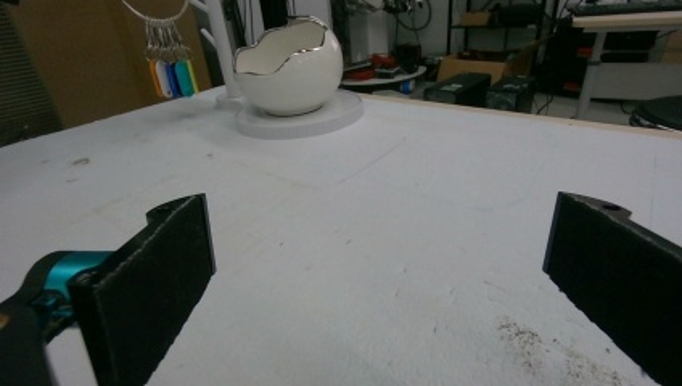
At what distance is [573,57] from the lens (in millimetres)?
2306

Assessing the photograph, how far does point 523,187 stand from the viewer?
10.40 inches

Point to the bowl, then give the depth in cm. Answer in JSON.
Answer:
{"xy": [290, 68], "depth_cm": 37.5}

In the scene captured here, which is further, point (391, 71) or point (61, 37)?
point (391, 71)

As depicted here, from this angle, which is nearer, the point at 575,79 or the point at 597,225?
the point at 597,225

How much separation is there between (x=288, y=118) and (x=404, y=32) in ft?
10.326

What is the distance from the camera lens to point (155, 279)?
66 mm

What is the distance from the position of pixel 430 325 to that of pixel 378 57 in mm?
2964

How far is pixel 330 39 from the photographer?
15.69 inches

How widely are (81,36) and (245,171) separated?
1718mm

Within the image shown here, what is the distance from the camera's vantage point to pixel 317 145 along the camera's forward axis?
0.375 meters

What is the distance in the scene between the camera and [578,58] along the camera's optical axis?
2288 mm

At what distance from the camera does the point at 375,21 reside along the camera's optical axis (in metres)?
2.880

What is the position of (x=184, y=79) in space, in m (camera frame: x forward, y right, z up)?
(0.428, -0.192, 0.139)

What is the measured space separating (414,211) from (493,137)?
0.156 m

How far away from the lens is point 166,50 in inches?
16.66

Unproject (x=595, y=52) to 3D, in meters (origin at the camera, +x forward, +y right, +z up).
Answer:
(1.412, 1.040, 0.571)

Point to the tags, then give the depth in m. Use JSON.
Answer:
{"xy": [171, 76], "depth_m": 0.426}

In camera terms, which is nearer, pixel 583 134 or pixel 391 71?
pixel 583 134
